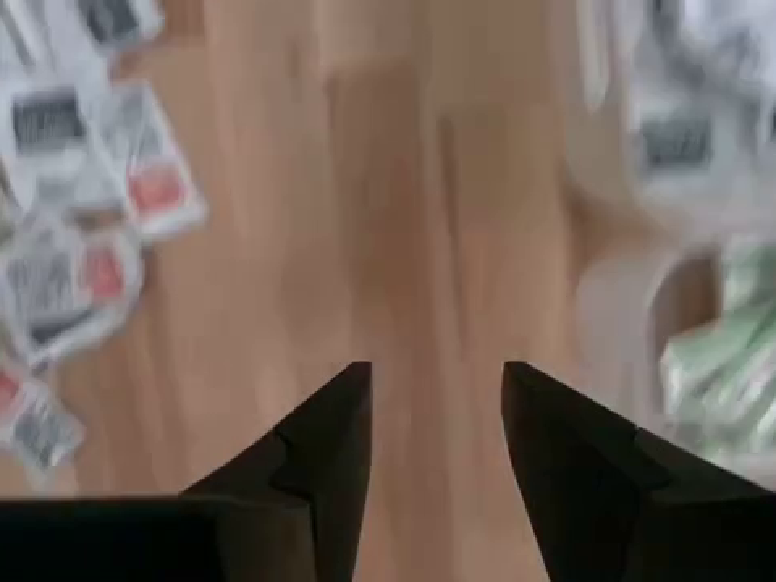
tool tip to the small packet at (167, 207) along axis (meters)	0.115
